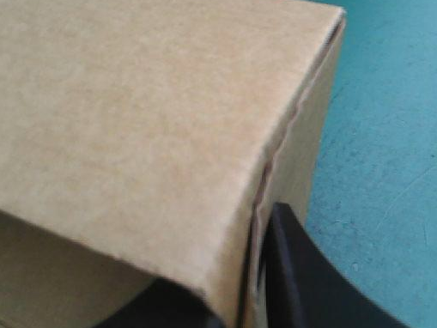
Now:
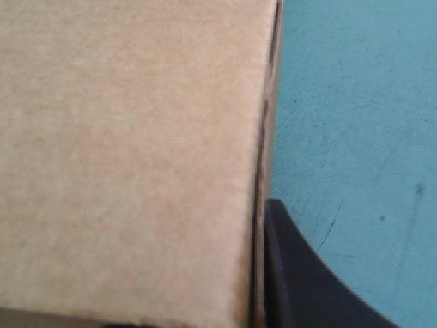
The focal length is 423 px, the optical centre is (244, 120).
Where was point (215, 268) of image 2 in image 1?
moved
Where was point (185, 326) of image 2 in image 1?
on the gripper
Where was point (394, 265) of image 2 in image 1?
out of view
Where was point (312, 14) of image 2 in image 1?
out of view
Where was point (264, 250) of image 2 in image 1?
on the gripper
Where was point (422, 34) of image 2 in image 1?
out of view
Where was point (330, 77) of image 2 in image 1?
out of view
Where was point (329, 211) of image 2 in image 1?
out of view
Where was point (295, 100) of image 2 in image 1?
out of view
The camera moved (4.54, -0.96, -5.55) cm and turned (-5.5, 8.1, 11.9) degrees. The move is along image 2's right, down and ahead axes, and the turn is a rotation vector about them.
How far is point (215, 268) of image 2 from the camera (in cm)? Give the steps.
Match in image 1: it moved, so can't triangulate
Estimated depth ≈ 7.1 cm
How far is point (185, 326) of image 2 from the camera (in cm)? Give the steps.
Match in image 1: it moves with the camera, so can't triangulate
Estimated depth ≈ 6.3 cm
